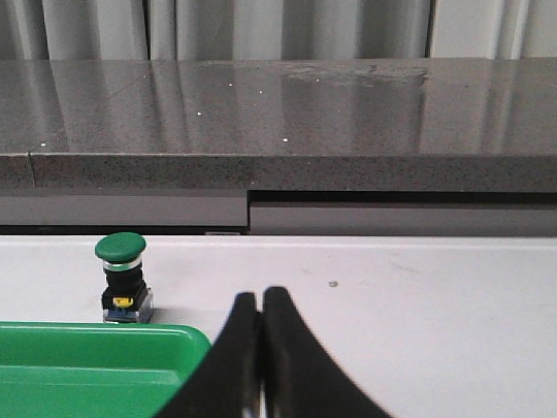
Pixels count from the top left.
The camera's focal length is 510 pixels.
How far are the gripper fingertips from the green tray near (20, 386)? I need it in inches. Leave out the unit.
12.4
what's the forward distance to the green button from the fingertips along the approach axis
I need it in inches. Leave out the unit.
9.9
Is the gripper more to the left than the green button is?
No
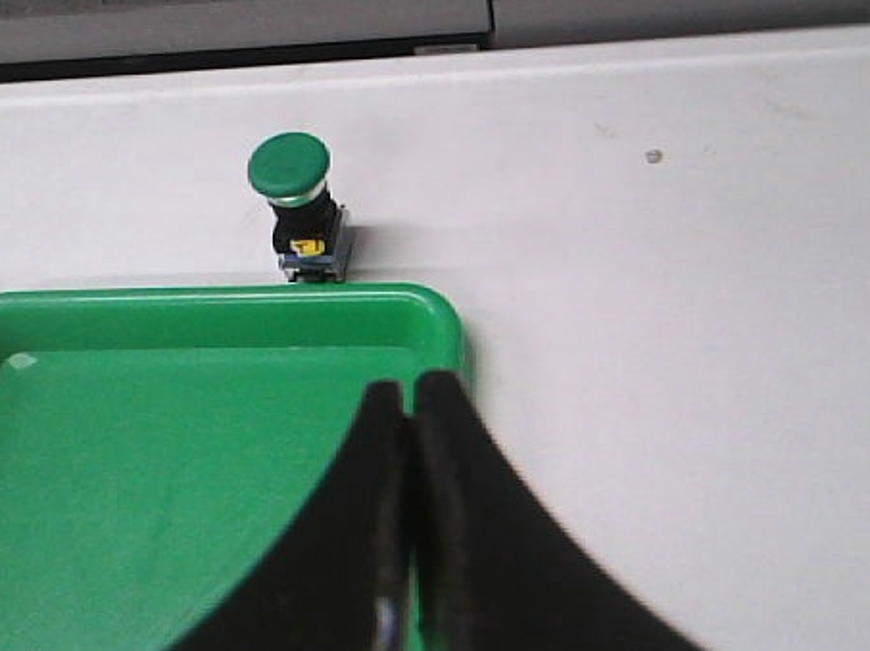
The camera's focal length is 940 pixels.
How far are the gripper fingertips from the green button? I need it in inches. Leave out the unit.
12.5
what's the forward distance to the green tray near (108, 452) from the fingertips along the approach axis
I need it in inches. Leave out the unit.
10.3
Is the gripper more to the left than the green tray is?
No
